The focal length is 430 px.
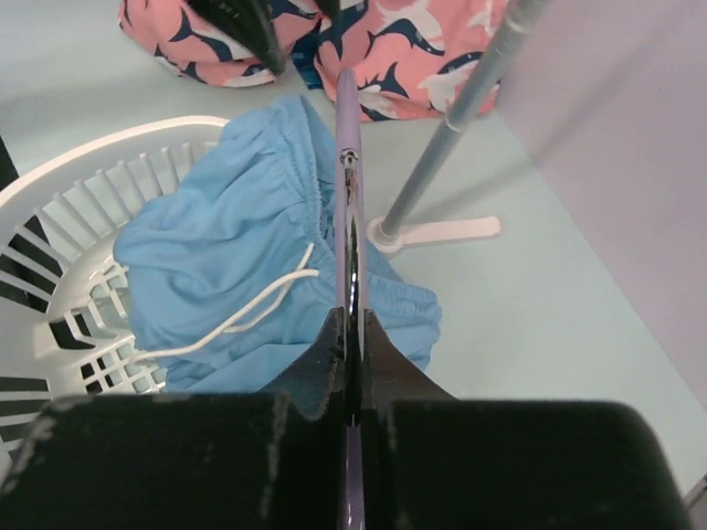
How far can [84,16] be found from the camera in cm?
62.0

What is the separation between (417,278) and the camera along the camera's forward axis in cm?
61.2

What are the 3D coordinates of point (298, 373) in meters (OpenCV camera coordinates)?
(-0.012, 0.022, 0.089)

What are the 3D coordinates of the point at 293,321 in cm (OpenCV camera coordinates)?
(-6.3, 5.3, 42.1)

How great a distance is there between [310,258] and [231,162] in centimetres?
13.7

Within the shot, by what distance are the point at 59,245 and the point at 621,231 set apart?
2.423ft

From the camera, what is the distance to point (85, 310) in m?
0.467

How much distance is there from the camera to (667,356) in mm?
668

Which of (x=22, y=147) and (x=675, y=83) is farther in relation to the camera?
(x=22, y=147)

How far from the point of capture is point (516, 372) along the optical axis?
60.3 centimetres

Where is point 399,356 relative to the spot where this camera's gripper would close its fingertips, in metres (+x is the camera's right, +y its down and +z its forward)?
(0.011, 0.003, -0.051)

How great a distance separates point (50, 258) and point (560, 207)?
720 millimetres

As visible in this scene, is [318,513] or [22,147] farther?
[22,147]

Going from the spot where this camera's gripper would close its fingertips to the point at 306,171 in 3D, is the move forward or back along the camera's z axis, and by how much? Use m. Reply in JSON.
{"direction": "forward", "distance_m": 0.255}

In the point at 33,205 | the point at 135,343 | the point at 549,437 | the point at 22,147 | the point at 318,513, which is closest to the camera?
the point at 549,437

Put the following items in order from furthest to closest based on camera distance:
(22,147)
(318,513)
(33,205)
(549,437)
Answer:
1. (22,147)
2. (33,205)
3. (318,513)
4. (549,437)

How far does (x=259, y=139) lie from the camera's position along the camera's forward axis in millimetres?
424

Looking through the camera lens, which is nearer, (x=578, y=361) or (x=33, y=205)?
(x=33, y=205)

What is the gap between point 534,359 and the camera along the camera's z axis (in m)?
0.616

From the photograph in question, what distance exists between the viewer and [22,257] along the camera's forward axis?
1.335 feet

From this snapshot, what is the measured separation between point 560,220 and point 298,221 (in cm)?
48.4

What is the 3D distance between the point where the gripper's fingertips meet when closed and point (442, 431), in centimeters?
11.7

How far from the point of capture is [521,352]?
2.017 ft

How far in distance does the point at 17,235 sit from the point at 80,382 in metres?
0.170

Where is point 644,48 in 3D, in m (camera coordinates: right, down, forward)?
(0.344, -0.264, 0.513)

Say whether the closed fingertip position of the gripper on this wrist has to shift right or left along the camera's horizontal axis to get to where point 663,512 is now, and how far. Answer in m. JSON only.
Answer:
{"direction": "right", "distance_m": 0.022}

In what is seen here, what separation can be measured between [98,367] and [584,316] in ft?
2.180
